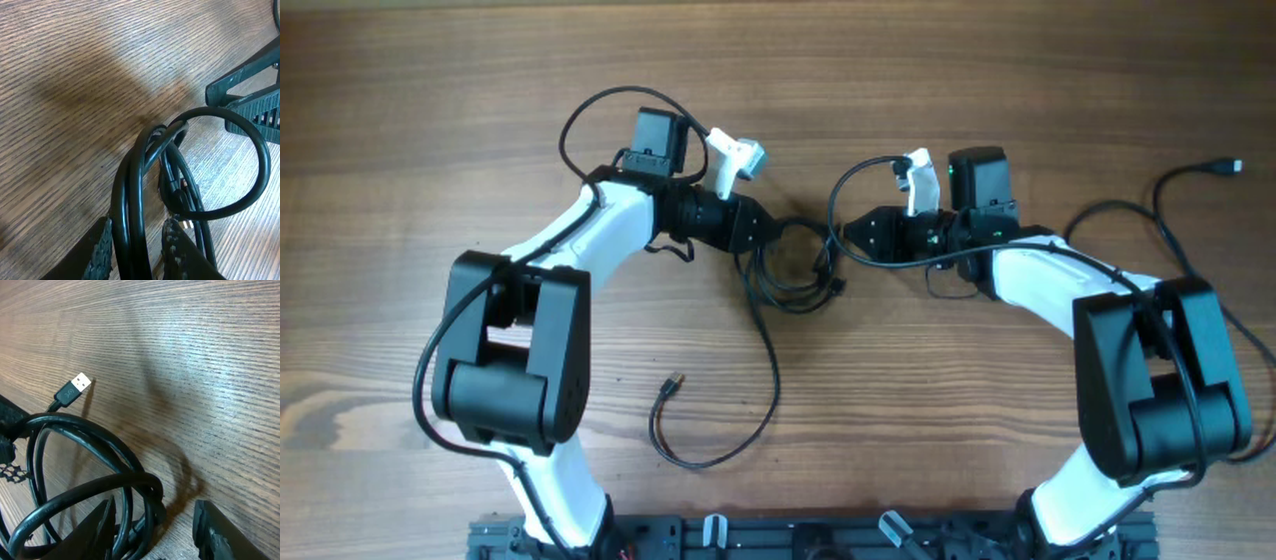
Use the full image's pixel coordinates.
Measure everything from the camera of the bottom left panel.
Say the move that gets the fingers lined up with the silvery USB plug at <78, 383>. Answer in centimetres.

left: 6.9, up: 0.9

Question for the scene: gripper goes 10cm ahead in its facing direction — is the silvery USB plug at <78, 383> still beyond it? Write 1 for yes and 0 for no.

1

